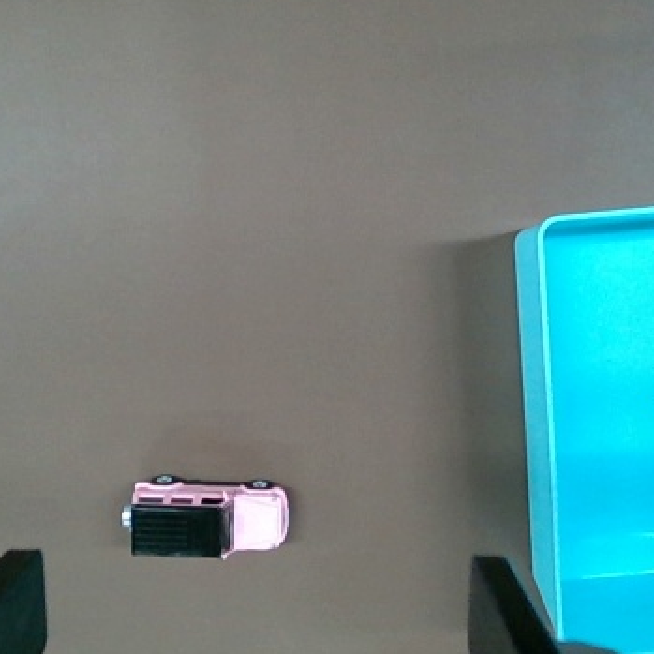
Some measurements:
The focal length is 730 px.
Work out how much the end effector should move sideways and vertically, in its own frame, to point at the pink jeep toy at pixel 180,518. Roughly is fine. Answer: left: 3 inches / down: 6 inches
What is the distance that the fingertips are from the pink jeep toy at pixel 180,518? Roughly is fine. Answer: 17 inches
